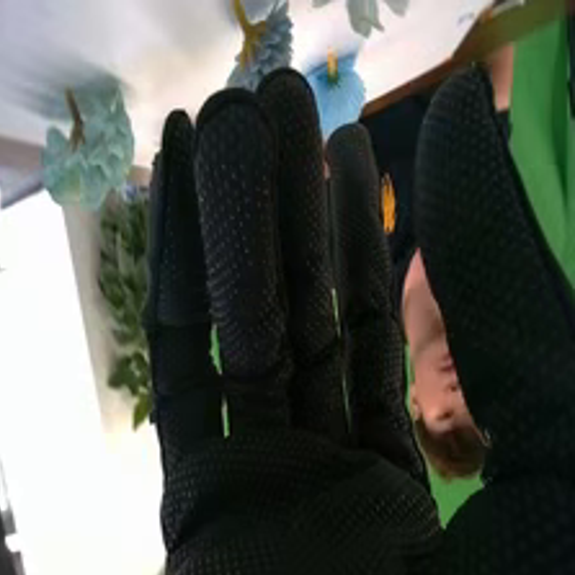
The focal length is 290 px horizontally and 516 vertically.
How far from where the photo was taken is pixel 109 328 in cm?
260.7

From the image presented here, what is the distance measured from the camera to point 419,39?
23.7cm

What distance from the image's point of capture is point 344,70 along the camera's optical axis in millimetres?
219

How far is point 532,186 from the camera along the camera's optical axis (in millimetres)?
1149

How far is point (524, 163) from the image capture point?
45.15 inches

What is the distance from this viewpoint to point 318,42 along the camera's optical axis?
195 millimetres

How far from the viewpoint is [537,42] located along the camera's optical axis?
111.5 cm

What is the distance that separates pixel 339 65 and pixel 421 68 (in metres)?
0.13

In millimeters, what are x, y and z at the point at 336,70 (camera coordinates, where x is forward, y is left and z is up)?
(218, -37, 92)

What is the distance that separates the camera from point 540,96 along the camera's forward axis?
112.8 centimetres

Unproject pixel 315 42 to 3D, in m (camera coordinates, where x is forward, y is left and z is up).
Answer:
(0.194, -0.019, 0.092)

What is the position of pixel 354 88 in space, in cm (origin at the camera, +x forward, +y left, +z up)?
(21.4, -5.0, 8.3)

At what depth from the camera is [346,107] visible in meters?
0.21
